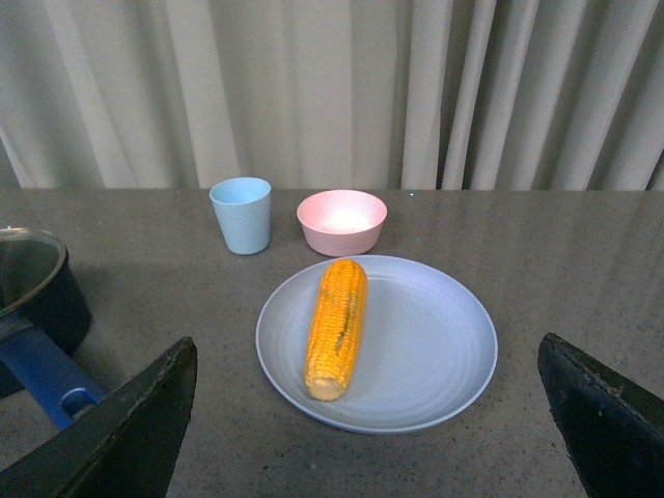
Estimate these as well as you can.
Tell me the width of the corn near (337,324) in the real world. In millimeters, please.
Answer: 45 mm
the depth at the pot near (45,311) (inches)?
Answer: 14.6 in
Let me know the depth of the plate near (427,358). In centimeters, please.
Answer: 39.2 cm
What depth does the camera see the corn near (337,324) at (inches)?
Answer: 14.5 in
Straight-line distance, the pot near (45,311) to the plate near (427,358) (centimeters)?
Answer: 35.5 cm
